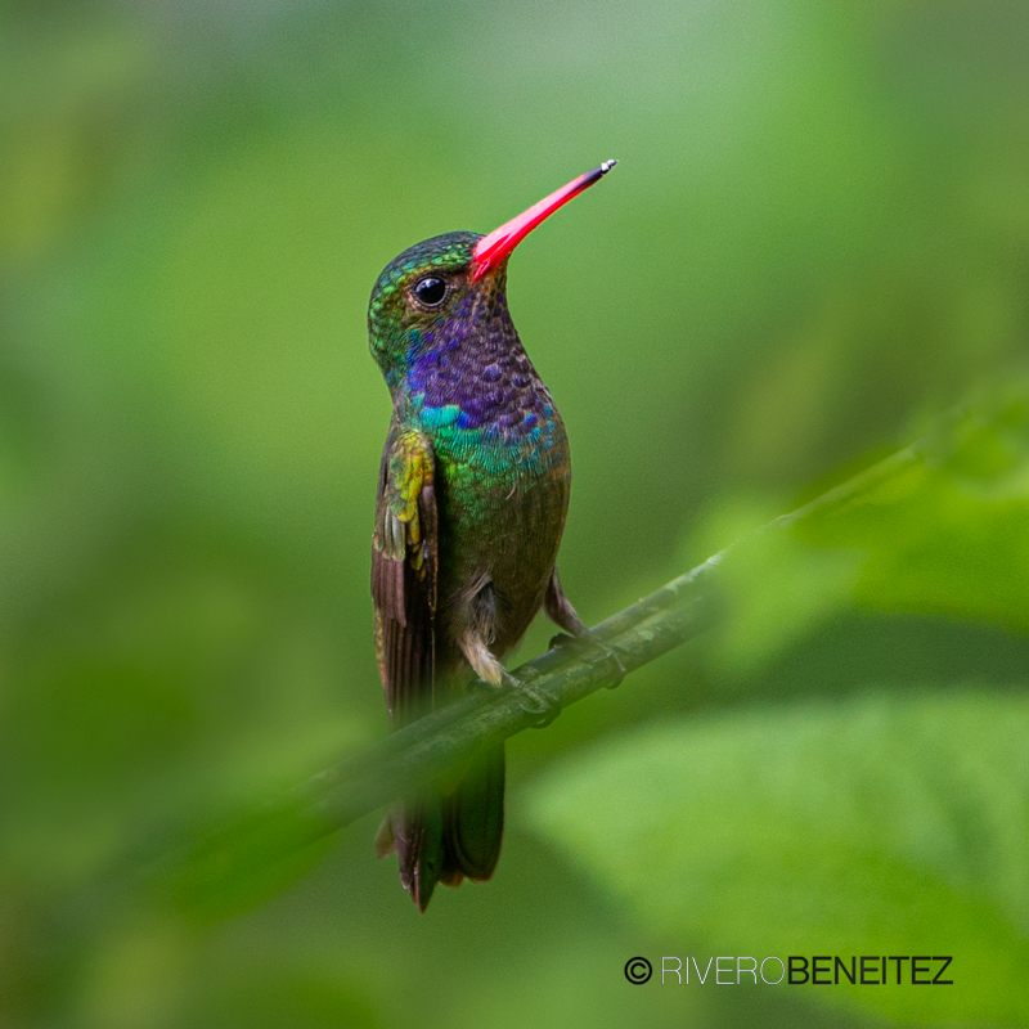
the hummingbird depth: 20.3 cm
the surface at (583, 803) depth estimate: 12.1 cm
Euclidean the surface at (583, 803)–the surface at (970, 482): 3.2 cm
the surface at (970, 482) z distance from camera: 11.9 cm
